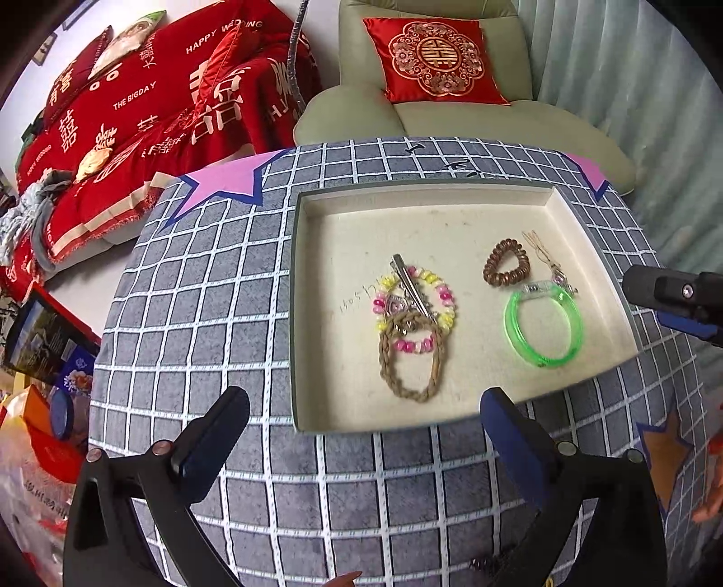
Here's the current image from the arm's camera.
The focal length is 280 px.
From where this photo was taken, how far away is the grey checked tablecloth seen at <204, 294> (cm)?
Estimated at 23.8 cm.
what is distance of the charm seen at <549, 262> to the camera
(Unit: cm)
23.2 cm from the camera.
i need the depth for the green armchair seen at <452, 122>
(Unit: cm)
58.4 cm from the camera.
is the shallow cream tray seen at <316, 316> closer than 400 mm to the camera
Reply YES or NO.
YES
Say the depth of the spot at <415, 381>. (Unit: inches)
7.4 in or so.
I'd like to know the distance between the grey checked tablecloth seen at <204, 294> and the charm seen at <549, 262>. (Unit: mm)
It's about 342 mm.
